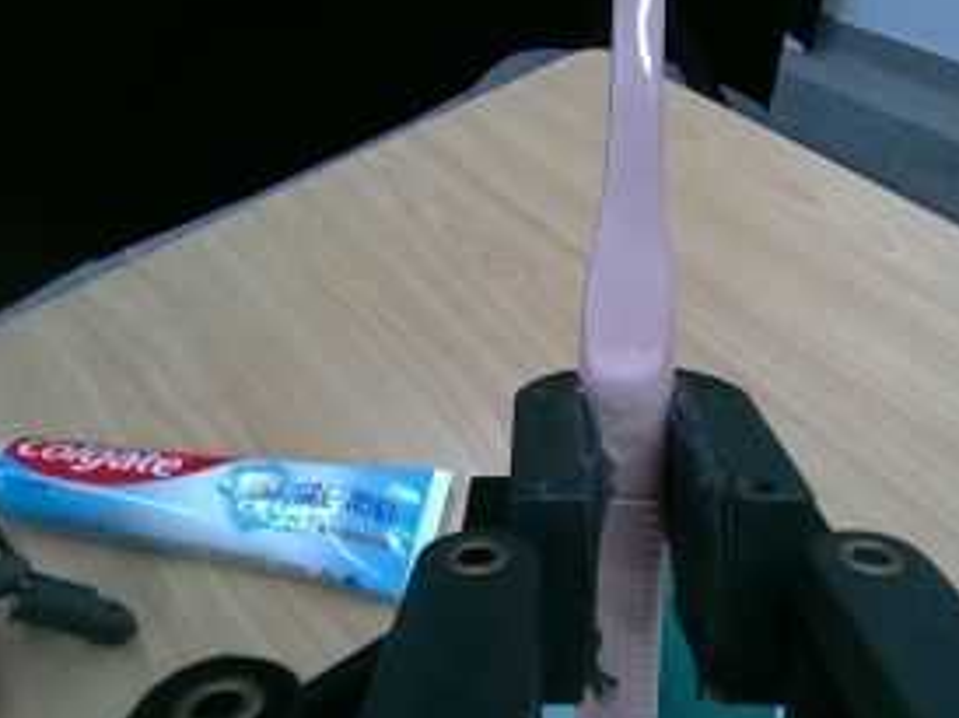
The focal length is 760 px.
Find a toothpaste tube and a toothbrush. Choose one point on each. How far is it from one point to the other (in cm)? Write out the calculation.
Toothpaste tube: at (330, 523), depth ≈ 30.0 cm
Toothbrush: at (628, 285), depth ≈ 9.9 cm
Difference in the image plane ≈ 11.9 cm
Depth difference = 30.0 − 9.9 = 20.1 cm
Distance = √(difference in the image plane² + depth difference²) = √(11.9² + 20.1²) = 23.4 cm
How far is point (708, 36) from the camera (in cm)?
125.3
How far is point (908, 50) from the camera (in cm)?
151.3
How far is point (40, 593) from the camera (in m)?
0.269
